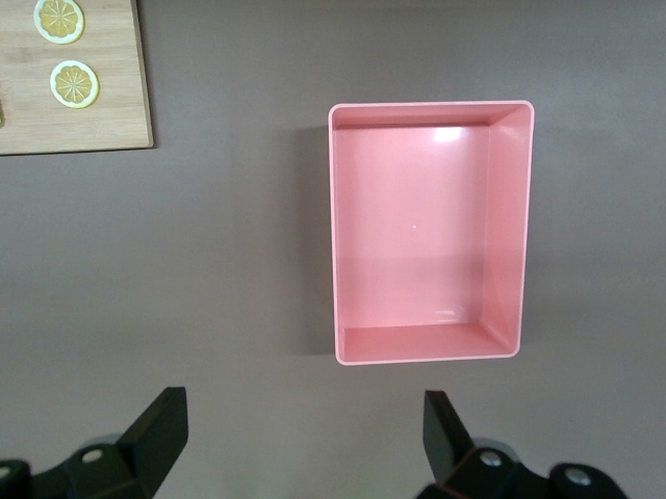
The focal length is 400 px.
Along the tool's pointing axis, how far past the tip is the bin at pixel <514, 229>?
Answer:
roughly 360 mm
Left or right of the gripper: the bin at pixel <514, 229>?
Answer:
right
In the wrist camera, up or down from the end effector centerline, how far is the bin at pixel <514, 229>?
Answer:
up: 47 mm
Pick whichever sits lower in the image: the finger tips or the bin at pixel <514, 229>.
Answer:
the finger tips
